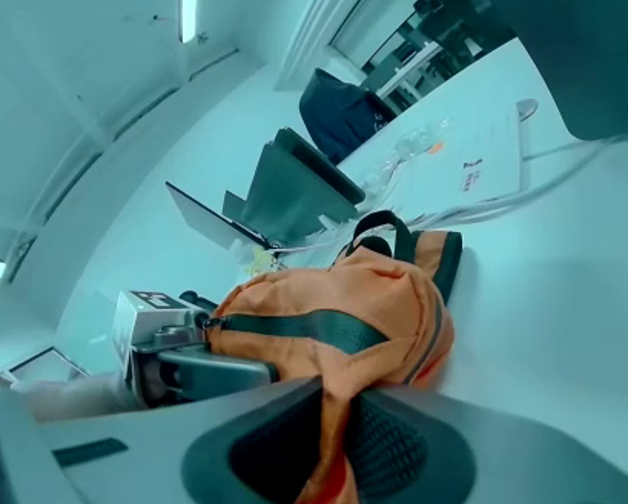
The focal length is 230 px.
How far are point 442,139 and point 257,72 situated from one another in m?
4.295

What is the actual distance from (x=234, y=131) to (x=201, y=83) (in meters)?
1.087

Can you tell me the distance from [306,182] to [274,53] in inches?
164.24

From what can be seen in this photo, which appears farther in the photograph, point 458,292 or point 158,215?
point 158,215

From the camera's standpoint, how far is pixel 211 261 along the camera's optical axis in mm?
2867

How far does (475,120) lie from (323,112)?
1.044m

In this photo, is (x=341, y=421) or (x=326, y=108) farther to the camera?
(x=326, y=108)

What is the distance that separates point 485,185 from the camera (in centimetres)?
21.5

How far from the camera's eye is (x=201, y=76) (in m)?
3.078

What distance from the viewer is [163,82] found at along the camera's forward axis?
276.4cm

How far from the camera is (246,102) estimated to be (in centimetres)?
324.5

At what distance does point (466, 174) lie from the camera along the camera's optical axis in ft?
0.839

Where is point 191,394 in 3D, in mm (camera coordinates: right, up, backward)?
(-100, -112, -157)

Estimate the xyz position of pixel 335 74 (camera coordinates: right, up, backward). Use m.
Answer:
(0.314, 2.989, -3.350)

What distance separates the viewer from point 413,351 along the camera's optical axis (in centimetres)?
9.7

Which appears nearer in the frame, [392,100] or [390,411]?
[390,411]

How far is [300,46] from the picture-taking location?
8.838ft
